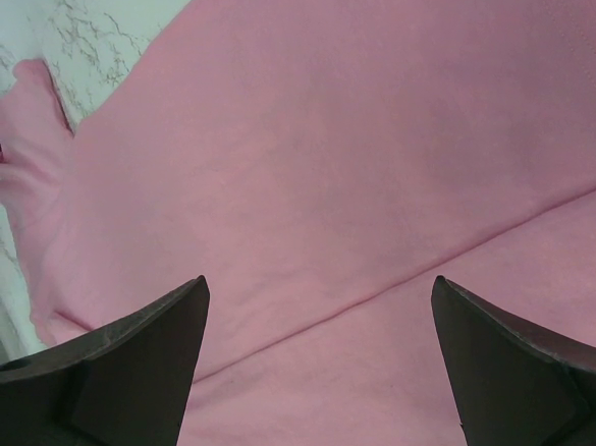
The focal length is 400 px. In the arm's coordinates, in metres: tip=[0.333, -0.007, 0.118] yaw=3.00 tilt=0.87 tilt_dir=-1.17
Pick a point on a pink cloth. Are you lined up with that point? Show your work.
Pink cloth: at (320, 151)
Spot straight below the gripper: (413, 244)
Error right in the picture ≈ -0.064 m
Error up in the picture ≈ 0.058 m
Picture right, in the arm's axes = (cos(yaw), sin(yaw)) = (cos(3.00), sin(3.00)) = (-0.990, 0.141)
Picture up, in the arm's axes = (-sin(yaw), cos(yaw)) = (-0.141, -0.990)
Move = error right × picture right + error up × picture up = -0.064 × (-0.990, 0.141) + 0.058 × (-0.141, -0.990) = (0.055, -0.066) m
Goal = tip + move = (0.333, -0.007) + (0.055, -0.066) = (0.388, -0.073) m
Distance to move = √(0.055² + (-0.066)²) = 0.086 m
Lined up (within 0.02 m)? 0.086 ≥ 0.02, so no
